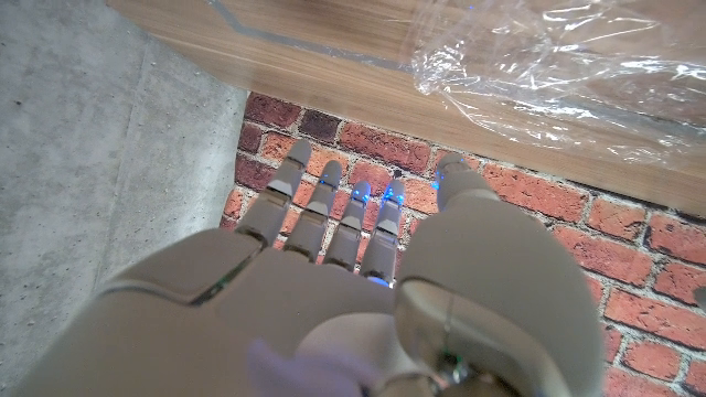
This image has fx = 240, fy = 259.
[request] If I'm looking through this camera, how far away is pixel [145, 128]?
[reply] 43.8 cm
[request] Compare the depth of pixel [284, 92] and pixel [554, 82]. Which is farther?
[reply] Pixel [284, 92]
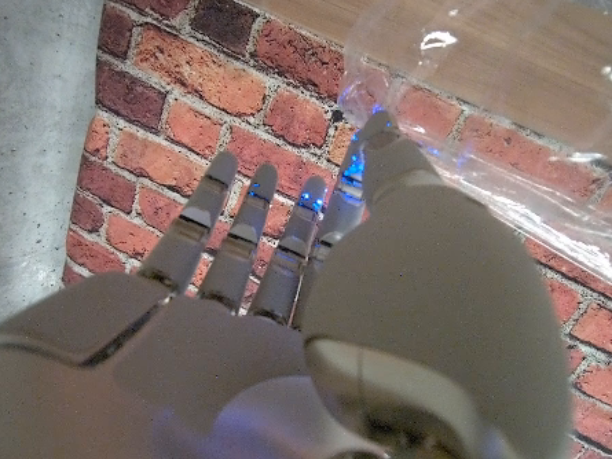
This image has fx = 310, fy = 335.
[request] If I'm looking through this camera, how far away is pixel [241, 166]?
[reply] 46.0 cm
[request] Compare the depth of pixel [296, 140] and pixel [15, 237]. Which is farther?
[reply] Pixel [15, 237]
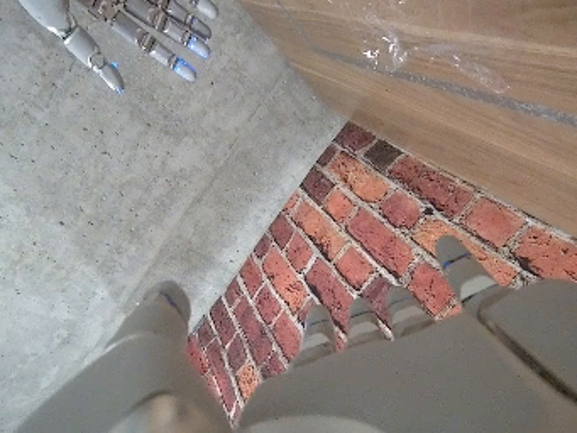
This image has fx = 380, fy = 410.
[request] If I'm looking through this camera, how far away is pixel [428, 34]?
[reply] 38.9 cm
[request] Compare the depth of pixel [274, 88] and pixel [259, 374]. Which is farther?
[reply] Pixel [274, 88]
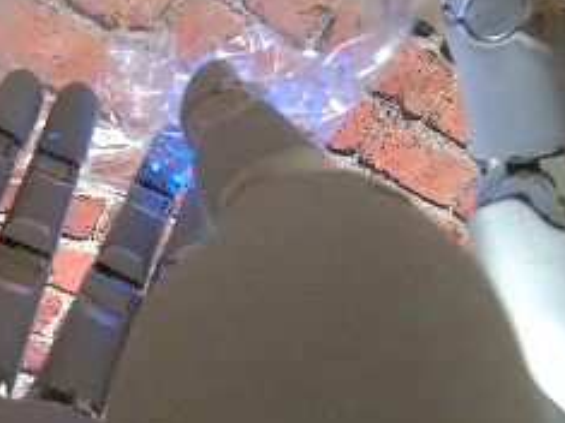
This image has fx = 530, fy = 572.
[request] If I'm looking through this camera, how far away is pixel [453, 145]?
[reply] 76.7 cm
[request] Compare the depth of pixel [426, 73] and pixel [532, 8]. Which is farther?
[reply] Pixel [426, 73]
